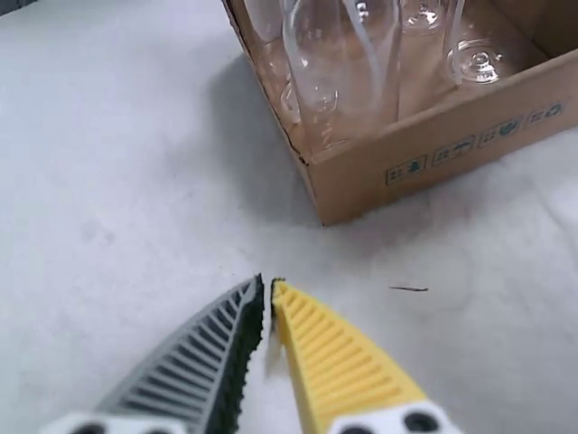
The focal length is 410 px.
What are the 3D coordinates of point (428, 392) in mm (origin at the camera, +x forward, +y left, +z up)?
(153, -52, -65)

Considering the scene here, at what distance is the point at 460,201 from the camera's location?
0.19 metres

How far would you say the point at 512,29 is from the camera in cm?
23.1

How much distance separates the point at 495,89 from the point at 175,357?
145 mm

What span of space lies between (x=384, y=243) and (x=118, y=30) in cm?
28.0

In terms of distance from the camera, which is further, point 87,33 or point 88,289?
point 87,33

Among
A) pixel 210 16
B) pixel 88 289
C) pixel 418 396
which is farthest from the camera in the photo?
pixel 210 16

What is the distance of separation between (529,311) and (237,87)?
207 millimetres

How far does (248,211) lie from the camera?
0.21m

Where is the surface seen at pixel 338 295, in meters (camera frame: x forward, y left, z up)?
(0.180, -0.021, -0.034)

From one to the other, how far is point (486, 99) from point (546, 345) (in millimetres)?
96

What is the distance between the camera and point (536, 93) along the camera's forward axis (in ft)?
0.54

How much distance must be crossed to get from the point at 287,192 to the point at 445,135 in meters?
0.08

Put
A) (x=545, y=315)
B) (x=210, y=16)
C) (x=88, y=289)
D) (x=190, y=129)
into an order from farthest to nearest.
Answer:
(x=210, y=16), (x=190, y=129), (x=88, y=289), (x=545, y=315)

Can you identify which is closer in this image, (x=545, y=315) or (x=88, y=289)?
(x=545, y=315)

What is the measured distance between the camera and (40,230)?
233 mm

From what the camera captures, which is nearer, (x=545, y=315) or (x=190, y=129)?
(x=545, y=315)

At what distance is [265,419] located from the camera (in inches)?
6.22

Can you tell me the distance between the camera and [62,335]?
19.5 cm

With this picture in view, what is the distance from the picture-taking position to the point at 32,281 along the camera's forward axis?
0.705 feet

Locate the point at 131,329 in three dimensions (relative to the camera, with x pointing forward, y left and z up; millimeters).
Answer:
(190, 74, -52)

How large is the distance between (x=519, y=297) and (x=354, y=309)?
66mm

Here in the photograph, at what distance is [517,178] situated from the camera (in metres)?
0.19
